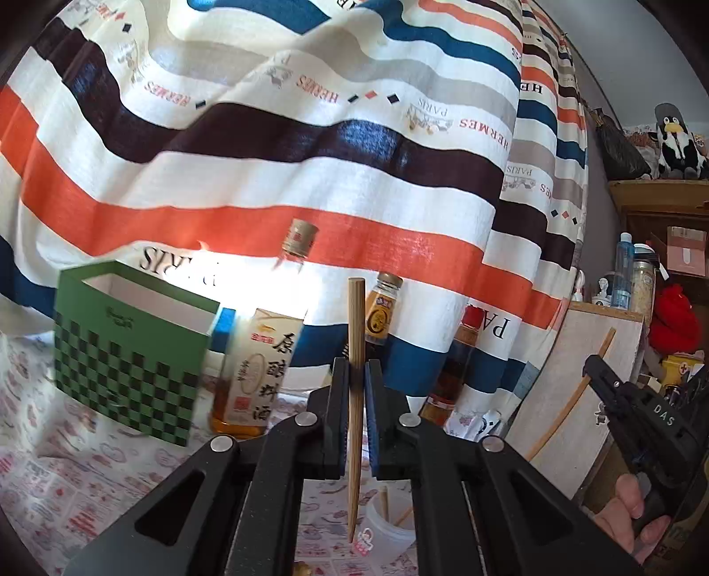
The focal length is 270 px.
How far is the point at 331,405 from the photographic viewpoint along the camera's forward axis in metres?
0.085

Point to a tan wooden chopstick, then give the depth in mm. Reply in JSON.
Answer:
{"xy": [356, 337], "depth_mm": 116}

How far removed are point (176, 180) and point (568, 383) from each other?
64.8 centimetres

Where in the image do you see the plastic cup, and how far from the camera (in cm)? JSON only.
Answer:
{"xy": [390, 527], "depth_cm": 24.6}

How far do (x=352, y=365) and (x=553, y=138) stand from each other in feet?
2.014

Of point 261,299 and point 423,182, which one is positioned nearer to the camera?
point 261,299

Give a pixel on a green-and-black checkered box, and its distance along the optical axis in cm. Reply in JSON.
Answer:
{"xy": [129, 355], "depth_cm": 17.7}

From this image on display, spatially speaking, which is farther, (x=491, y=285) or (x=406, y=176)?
(x=491, y=285)

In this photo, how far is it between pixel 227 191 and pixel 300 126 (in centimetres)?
12.8

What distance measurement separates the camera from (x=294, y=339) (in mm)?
282

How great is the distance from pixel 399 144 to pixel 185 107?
0.305 metres

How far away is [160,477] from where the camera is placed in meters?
0.206

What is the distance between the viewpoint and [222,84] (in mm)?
254

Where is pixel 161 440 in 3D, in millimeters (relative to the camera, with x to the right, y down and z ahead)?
(-208, 157, 211)

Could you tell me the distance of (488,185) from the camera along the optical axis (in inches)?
12.43

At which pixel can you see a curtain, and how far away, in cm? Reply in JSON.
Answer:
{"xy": [275, 146], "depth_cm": 29.7}

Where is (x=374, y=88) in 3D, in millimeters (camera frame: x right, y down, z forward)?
(29, -287, 296)

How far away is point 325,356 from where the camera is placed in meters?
0.364

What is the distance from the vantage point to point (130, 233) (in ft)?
0.758

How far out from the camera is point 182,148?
211mm

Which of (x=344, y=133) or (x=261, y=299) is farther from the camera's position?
(x=344, y=133)
